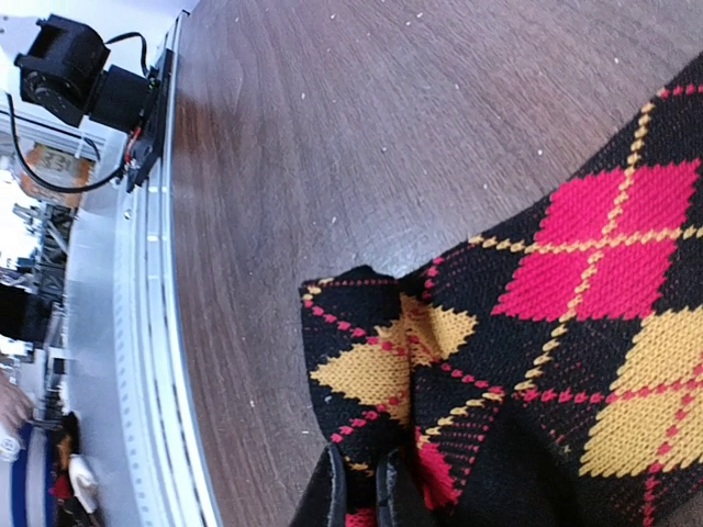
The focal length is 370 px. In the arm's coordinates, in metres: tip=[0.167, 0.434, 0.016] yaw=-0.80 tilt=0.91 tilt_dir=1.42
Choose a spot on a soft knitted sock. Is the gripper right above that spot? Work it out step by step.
Soft knitted sock: at (528, 368)
Where the gripper would land: (383, 453)
Offset right in the picture ≈ 0.044 m
Offset up in the picture ≈ 0.024 m
Picture right, in the arm's axes = (cos(yaw), sin(yaw)) = (cos(-0.80), sin(-0.80)) = (0.697, -0.717)
Picture up, in the arm's axes = (-sin(yaw), cos(yaw)) = (0.717, 0.697)
Move = offset right × picture right + offset up × picture up = 0.044 × (0.697, -0.717) + 0.024 × (0.717, 0.697) = (0.048, -0.015) m
Target = tip + move = (0.167, 0.434) + (0.048, -0.015) = (0.215, 0.419) m
Length of the move = √(0.048² + (-0.015)²) = 0.050 m
Lined up (within 0.02 m)? 0.050 ≥ 0.02, so no
